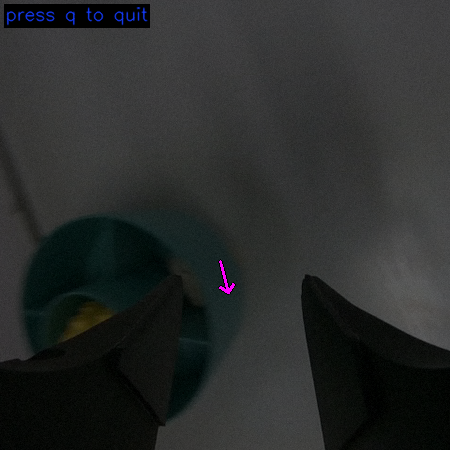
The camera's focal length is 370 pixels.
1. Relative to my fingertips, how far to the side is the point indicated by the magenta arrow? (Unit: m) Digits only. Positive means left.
0.012
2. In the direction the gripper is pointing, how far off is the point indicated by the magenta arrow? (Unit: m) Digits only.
0.061
